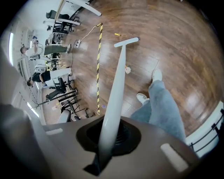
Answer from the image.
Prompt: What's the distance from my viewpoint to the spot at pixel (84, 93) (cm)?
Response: Approximately 147 cm.

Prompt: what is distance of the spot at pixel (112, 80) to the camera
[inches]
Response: Approximately 31 in.

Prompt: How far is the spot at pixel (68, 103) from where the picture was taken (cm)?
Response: Approximately 148 cm.

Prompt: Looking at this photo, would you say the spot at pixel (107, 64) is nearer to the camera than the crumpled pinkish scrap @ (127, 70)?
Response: No.

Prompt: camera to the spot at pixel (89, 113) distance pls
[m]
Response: Approximately 1.74 m.

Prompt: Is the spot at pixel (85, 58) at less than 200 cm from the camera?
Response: Yes.

